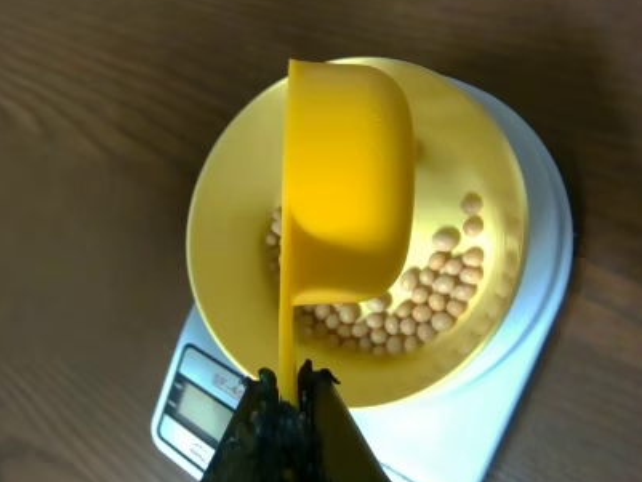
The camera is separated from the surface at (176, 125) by 32 centimeters.
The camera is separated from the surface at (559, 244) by 20 centimeters.
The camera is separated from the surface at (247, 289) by 21 centimeters.
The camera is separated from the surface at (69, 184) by 34 centimeters.
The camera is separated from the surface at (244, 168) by 21 centimeters.
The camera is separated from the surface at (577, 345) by 22 centimeters.
